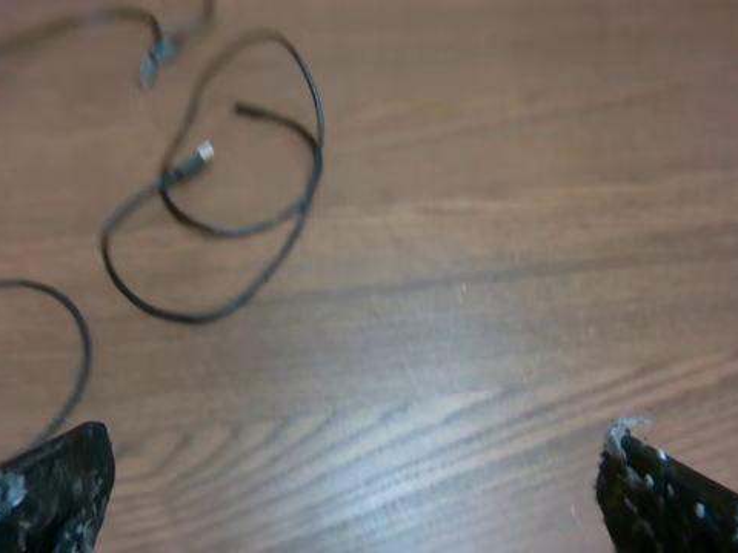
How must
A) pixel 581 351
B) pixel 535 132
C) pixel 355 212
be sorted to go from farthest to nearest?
pixel 535 132
pixel 355 212
pixel 581 351

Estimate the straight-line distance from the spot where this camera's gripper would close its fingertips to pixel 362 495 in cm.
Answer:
22.7

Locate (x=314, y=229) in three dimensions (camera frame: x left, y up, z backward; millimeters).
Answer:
(43, 37, -396)

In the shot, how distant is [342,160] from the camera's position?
1.426 feet

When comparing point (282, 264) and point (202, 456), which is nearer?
point (202, 456)

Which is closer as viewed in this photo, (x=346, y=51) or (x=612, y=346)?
(x=612, y=346)

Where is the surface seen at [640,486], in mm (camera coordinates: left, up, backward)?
(-45, -35, -82)

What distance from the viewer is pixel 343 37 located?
52.4 cm

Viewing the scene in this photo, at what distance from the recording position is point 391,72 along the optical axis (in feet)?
1.638

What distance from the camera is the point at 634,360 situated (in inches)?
14.07

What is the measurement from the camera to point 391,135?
45.4 centimetres

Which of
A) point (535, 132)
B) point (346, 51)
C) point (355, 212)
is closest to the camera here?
point (355, 212)

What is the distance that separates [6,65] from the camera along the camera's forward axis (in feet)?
1.543

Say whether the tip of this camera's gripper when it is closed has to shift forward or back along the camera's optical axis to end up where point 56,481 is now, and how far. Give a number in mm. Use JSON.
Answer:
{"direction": "back", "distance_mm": 18}

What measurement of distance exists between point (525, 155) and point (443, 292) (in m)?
0.167

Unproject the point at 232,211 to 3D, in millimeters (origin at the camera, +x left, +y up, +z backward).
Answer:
(109, 52, -400)

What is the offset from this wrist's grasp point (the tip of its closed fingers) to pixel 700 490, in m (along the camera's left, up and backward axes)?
(-0.049, 0.004, 0.025)

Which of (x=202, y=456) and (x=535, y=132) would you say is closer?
(x=202, y=456)

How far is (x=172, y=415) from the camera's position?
0.316m

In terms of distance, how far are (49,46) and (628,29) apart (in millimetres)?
617

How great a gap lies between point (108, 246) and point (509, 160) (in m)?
0.342

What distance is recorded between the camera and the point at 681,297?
0.388m

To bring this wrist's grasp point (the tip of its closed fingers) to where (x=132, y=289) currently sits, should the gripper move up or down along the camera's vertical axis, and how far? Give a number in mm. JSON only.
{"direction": "up", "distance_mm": 24}

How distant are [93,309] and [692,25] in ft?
2.261

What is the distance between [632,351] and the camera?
361mm

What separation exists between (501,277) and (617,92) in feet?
0.879

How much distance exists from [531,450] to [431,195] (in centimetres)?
21.3
